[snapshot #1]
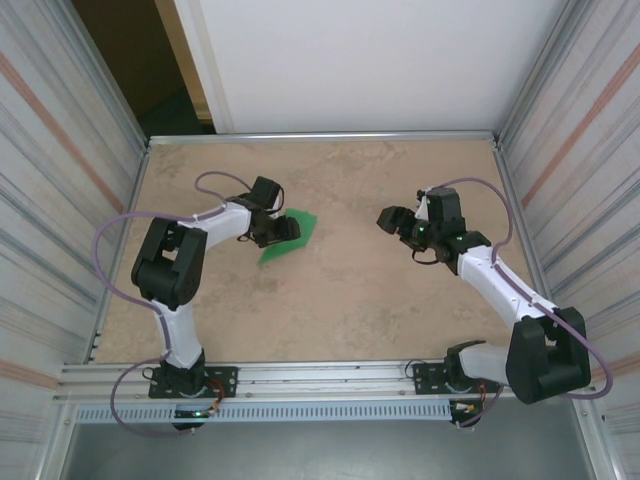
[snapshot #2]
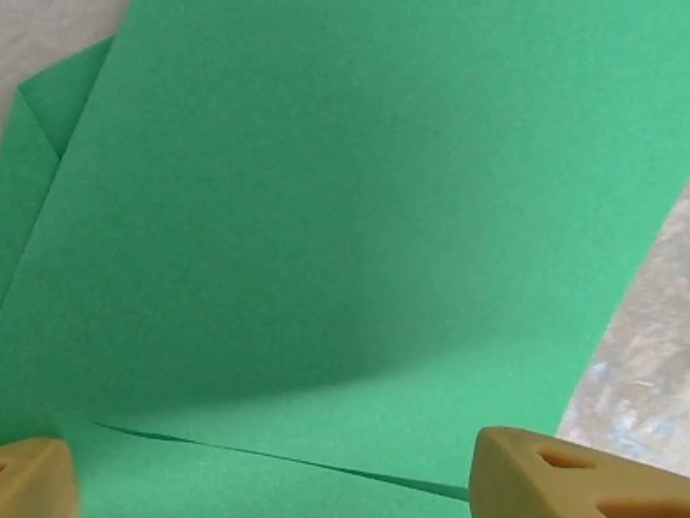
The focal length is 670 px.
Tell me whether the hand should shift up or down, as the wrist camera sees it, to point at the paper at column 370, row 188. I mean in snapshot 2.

Up

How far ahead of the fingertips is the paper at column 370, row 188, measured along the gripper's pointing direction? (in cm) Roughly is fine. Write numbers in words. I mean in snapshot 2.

Two centimetres

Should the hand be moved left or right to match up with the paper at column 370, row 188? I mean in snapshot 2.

Right

